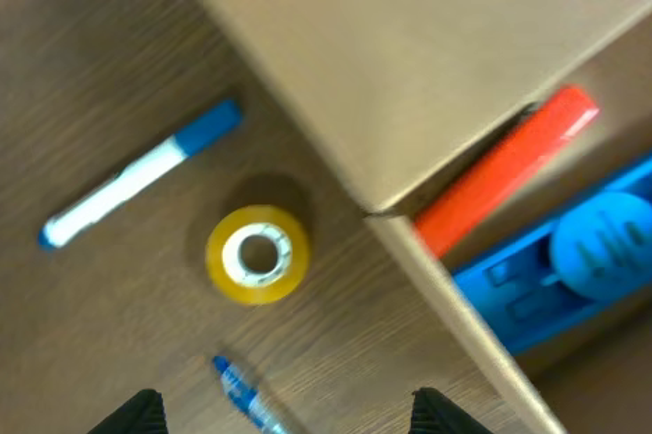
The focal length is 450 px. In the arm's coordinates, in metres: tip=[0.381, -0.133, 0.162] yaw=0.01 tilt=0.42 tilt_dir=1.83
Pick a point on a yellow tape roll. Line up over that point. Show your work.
Yellow tape roll: pixel (257, 245)
Spot straight below the gripper: (323, 293)
Error right in the image ≈ -0.039 m
Error up in the image ≈ 0.028 m
Image right, in the arm's axes = (cos(yaw), sin(yaw)) = (cos(0.01), sin(0.01)) = (1.000, 0.010)
Image up, in the arm's axes = (-sin(yaw), cos(yaw)) = (-0.010, 1.000)
Move = error right × image right + error up × image up = -0.039 × (1.000, 0.010) + 0.028 × (-0.010, 1.000) = (-0.039, 0.028) m
New position = tip + move = (0.381, -0.133) + (-0.039, 0.028) = (0.342, -0.105) m
Distance to move = √((-0.039)² + 0.028²) = 0.048 m
Lined up before the move (within 0.02 m)? 0.048 ≥ 0.02, so no
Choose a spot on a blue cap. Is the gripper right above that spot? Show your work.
Blue cap: pixel (223, 117)
Spot straight below the gripper: (323, 293)
Error right in the image ≈ -0.055 m
Error up in the image ≈ 0.100 m
Image right, in the arm's axes = (cos(yaw), sin(yaw)) = (cos(0.01), sin(0.01)) = (1.000, 0.010)
Image up, in the arm's axes = (-sin(yaw), cos(yaw)) = (-0.010, 1.000)
Move = error right × image right + error up × image up = -0.055 × (1.000, 0.010) + 0.100 × (-0.010, 1.000) = (-0.056, 0.099) m
New position = tip + move = (0.381, -0.133) + (-0.056, 0.099) = (0.325, -0.034) m
Distance to move = √((-0.056)² + 0.099²) = 0.114 m
Lined up (within 0.02 m)? 0.114 ≥ 0.02, so no
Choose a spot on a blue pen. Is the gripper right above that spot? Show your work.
Blue pen: pixel (241, 391)
Spot straight below the gripper: (323, 293)
Error right in the image ≈ -0.047 m
Error up in the image ≈ -0.058 m
Image right, in the arm's axes = (cos(yaw), sin(yaw)) = (cos(0.01), sin(0.01)) = (1.000, 0.010)
Image up, in the arm's axes = (-sin(yaw), cos(yaw)) = (-0.010, 1.000)
Move = error right × image right + error up × image up = -0.047 × (1.000, 0.010) + (-0.058) × (-0.010, 1.000) = (-0.046, -0.058) m
New position = tip + move = (0.381, -0.133) + (-0.046, -0.058) = (0.335, -0.191) m
Distance to move = √((-0.046)² + (-0.058)²) = 0.074 m
Lined up (within 0.02 m)? 0.074 ≥ 0.02, so no
